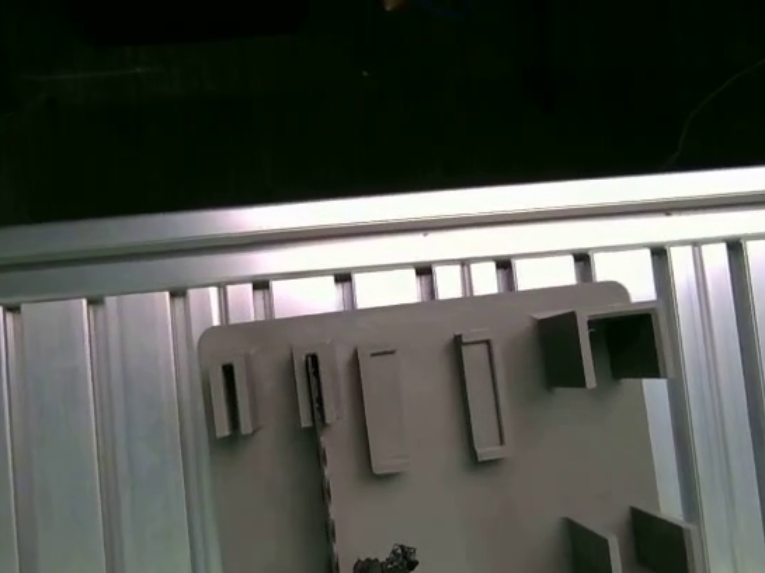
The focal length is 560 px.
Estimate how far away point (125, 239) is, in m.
0.262
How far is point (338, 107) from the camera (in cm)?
106.1
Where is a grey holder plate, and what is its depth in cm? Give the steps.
Pixel: (487, 434)
Edge pixels: (220, 525), (652, 475)
Size in the image = √((652 − 220)² + (525 − 475)²) = 435 px
Physical size ≈ 20.4 cm
Distance = focal length × physical size ÷ size in the image = 560 × 20.4 ÷ 435 = 26.3 cm
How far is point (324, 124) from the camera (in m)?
1.057
